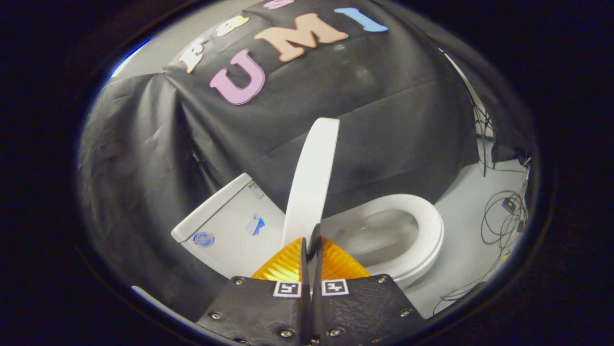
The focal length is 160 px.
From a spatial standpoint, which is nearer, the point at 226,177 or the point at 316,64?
the point at 316,64

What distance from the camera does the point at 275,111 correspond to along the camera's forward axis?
633mm

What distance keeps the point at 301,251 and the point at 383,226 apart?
39.3 cm

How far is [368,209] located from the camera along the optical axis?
46.5 centimetres

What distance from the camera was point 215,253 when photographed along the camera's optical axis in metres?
0.271

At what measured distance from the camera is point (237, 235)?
0.350 m

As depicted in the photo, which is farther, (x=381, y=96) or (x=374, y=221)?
(x=381, y=96)

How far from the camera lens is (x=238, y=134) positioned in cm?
72.8

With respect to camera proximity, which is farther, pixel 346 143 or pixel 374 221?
pixel 346 143

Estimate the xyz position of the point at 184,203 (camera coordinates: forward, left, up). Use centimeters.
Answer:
(52.1, 55.4, -12.5)

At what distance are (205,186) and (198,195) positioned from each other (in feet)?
0.240

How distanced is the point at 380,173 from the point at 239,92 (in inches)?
32.33

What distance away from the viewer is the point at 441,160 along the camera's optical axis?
546 mm

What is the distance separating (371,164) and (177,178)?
886 millimetres

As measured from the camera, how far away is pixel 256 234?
15.95 inches

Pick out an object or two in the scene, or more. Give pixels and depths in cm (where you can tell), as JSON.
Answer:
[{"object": "crumpled black cloth backdrop", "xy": [383, 96], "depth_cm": 49.8}, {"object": "white oval plastic toilet lid", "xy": [312, 178]}, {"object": "pale grey floor", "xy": [460, 259]}, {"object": "white boxy cistern", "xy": [225, 226], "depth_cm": 33.6}, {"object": "white ring-shaped toilet seat", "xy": [429, 230]}]

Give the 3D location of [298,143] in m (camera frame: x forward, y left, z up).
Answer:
(0.686, 0.058, 0.183)

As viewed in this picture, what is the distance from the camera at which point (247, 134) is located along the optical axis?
71.8 cm
